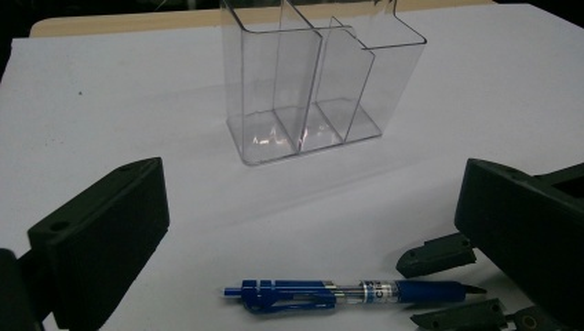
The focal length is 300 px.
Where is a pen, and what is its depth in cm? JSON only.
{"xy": [269, 297], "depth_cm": 15.4}
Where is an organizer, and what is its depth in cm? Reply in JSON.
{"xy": [318, 66], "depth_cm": 17.7}
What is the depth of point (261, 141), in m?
0.211
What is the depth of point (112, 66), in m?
0.283
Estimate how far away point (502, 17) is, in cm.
49.4
